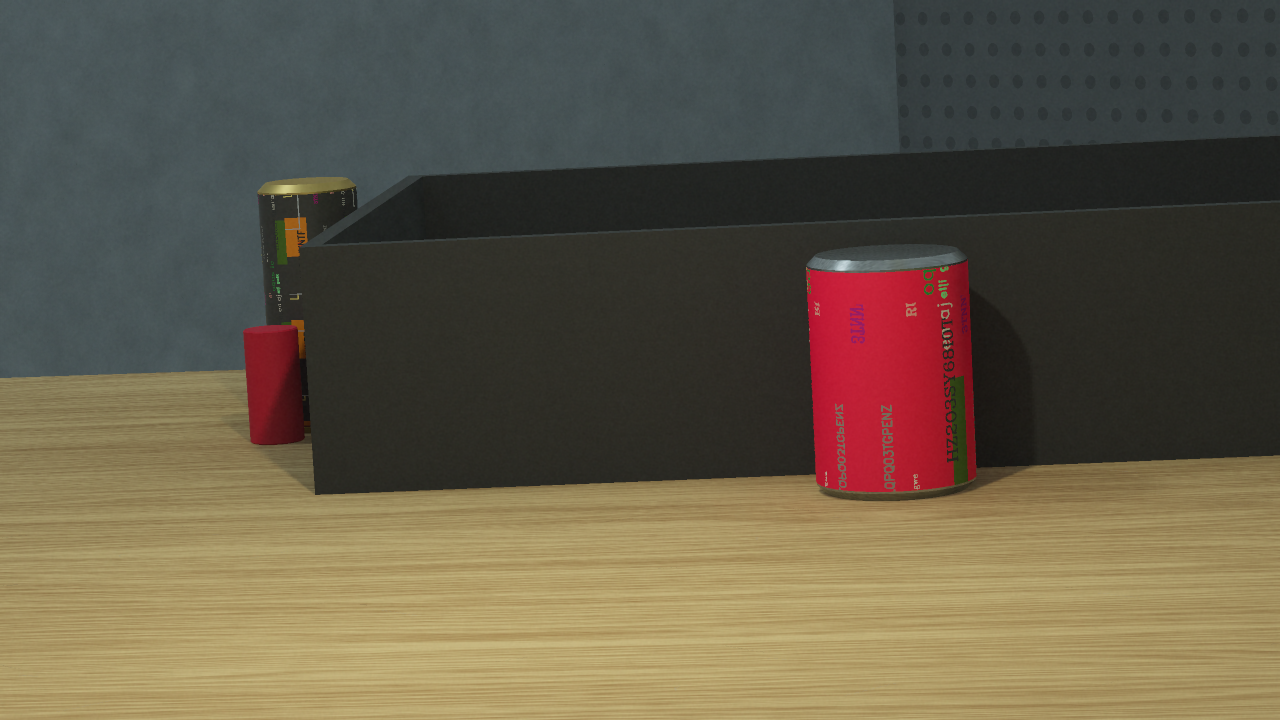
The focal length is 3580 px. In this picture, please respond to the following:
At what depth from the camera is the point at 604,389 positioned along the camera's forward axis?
1710 mm

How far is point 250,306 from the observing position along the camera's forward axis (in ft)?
17.880

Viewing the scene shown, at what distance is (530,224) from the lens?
6.875ft

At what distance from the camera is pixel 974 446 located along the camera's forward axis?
5.405 ft

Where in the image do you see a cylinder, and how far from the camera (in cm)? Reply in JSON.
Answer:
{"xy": [274, 384], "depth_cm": 188.6}

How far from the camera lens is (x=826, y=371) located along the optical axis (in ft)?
5.352

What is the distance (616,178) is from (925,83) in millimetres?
4267

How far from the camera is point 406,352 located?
1.714m

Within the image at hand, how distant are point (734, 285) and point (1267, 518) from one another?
0.296 m

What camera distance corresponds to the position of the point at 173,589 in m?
1.508

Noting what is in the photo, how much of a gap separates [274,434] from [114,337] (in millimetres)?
3449

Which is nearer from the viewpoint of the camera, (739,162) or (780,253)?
(780,253)

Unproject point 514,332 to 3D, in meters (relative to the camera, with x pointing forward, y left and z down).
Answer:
(1.709, 0.060, -0.013)

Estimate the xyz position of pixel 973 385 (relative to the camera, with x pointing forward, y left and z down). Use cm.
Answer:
(169.8, -15.8, 1.2)

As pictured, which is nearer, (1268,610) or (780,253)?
(1268,610)

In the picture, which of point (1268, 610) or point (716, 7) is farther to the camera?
point (716, 7)

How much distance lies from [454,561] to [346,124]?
405.5cm

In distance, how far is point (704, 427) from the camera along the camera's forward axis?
1710 mm
